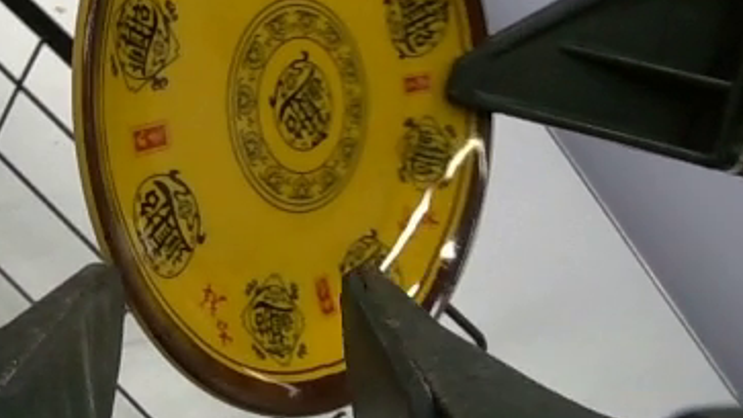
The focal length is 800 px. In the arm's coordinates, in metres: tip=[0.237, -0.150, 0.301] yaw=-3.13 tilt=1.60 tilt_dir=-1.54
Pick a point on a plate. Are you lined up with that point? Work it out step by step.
Plate: at (281, 13)
Going straight down, the gripper lands at: (187, 332)
Error right in the picture: about 0.007 m
Error up in the picture: about 0.077 m
Picture right, in the arm's axes = (cos(yaw), sin(yaw)) = (cos(-3.13), sin(-3.13)) = (-1.000, -0.012)
Picture up, in the arm's axes = (-sin(yaw), cos(yaw)) = (0.012, -1.000)
Move = error right * picture right + error up * picture up = 0.007 * (-1.000, -0.012) + 0.077 * (0.012, -1.000) = (-0.006, -0.077) m
Target = tip + move = (0.237, -0.150) + (-0.006, -0.077) = (0.231, -0.227) m
Distance to move = sqrt((-0.006)^2 + (-0.077)^2) = 0.077 m
Lined up (within 0.02 m)? 0.077 >= 0.02, so no
